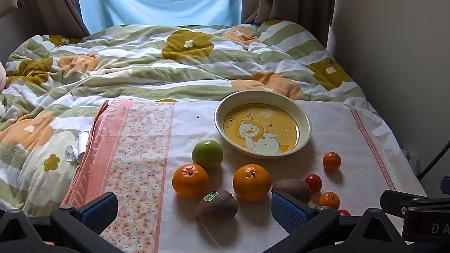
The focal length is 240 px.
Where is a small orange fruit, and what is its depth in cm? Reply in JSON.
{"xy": [252, 180], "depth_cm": 34.7}
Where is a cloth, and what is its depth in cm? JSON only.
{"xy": [140, 142], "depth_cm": 47.5}
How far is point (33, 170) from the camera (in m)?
0.664
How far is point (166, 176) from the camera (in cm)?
41.4
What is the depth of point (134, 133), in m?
0.494
